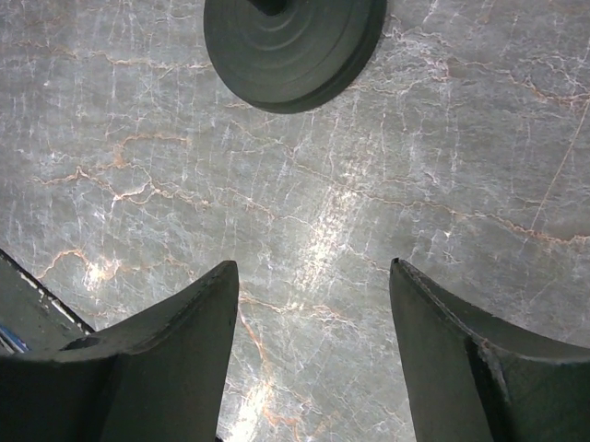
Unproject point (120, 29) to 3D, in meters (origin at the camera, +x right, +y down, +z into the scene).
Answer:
(-0.126, -0.139, 0.294)

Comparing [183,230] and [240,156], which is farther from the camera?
[183,230]

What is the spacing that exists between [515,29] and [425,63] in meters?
0.042

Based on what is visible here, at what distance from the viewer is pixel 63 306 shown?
34.4 cm

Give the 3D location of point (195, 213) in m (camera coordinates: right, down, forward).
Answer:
(-0.065, -0.005, 0.269)

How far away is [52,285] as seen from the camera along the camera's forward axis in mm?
347

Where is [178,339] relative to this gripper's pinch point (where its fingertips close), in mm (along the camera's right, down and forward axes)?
(-32, 8, -64)

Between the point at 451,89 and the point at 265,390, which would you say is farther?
the point at 265,390

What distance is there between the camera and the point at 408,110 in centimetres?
20.0

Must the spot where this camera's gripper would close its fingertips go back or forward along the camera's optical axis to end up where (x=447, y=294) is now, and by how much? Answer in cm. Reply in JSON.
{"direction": "back", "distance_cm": 4.5}

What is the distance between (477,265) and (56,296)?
33.3cm

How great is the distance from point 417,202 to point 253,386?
0.510ft

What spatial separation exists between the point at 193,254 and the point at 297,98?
127 millimetres

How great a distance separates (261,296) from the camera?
24.9cm

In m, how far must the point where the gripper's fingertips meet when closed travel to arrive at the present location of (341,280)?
0.078

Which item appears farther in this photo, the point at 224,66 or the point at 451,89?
the point at 224,66

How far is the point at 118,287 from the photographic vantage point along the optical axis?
12.17 inches

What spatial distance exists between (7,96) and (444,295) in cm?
41.0

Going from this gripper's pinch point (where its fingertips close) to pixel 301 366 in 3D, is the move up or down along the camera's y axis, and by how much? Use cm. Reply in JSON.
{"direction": "down", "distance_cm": 7.0}

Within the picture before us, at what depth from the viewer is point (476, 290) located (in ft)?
0.622

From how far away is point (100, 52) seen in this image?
30.5 cm

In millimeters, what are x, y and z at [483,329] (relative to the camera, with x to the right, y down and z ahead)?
(39, 22, 80)

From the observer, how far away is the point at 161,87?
278 mm

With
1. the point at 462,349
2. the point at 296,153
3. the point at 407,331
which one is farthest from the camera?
the point at 296,153

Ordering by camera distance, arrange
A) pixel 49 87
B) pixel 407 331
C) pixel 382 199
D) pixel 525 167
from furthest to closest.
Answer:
pixel 49 87
pixel 382 199
pixel 525 167
pixel 407 331

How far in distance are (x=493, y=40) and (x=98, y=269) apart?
308 millimetres

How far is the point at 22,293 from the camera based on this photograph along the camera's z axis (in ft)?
1.204
